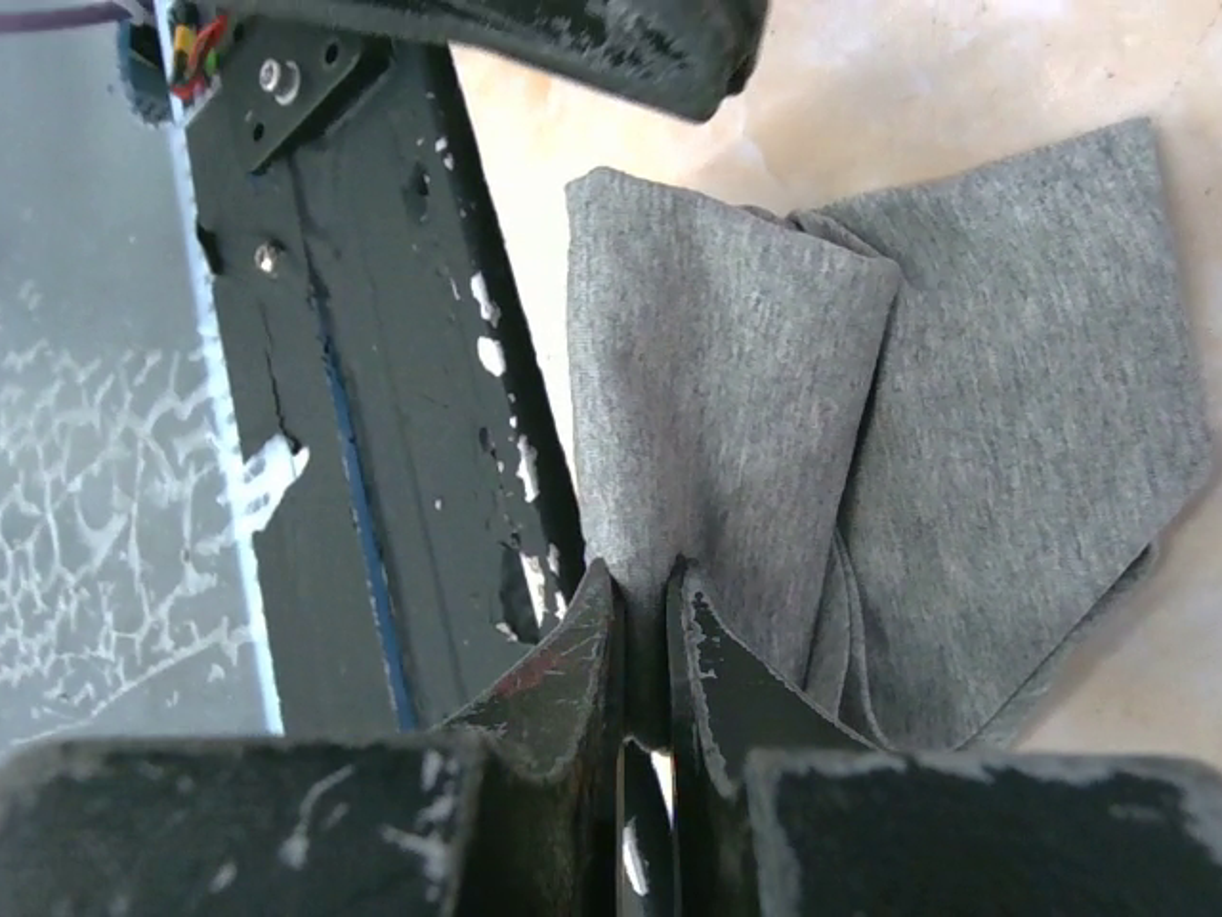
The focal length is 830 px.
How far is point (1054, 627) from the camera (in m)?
0.134
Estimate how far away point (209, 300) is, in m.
0.283
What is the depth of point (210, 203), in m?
0.284
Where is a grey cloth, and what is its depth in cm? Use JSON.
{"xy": [888, 377], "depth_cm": 15.0}
